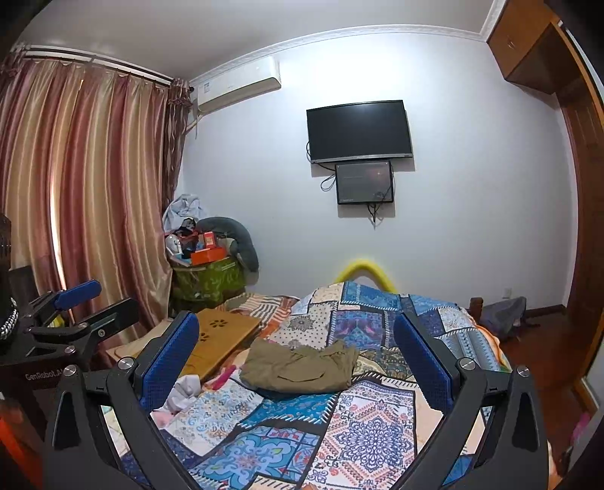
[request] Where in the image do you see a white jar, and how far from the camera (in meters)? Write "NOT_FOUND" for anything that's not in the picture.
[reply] NOT_FOUND
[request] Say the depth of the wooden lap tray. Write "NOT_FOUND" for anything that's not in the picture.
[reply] The wooden lap tray sits 0.83 metres from the camera.
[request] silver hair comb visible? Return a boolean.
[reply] false
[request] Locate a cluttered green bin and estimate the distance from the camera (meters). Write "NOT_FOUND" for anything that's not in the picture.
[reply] [206, 279], 1.63 metres
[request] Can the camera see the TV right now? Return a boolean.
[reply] true
